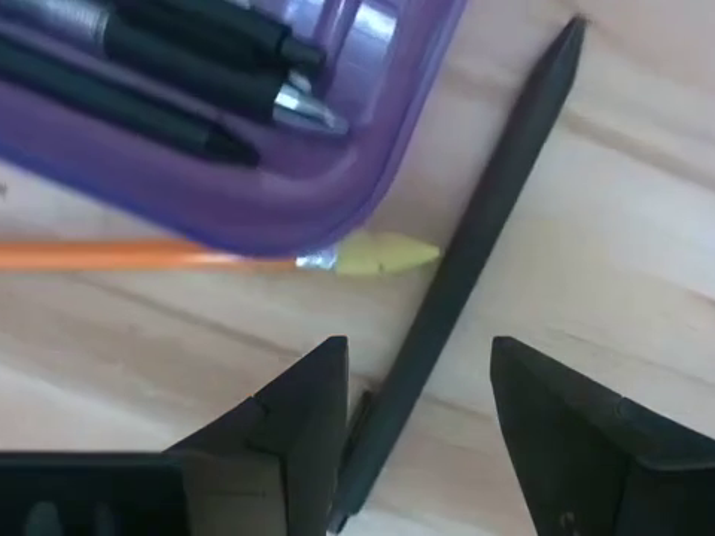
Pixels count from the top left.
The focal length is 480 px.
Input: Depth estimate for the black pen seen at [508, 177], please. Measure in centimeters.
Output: Maybe 11.3 cm.
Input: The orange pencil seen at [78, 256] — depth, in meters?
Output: It's roughly 0.128 m from the lens.
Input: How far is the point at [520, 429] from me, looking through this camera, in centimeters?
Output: Close to 8.9 cm.
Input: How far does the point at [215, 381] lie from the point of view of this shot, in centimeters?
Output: Looks like 13.8 cm.
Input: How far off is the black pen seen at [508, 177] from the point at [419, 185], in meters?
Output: I get 0.022 m.
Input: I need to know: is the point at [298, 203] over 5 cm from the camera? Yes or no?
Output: yes
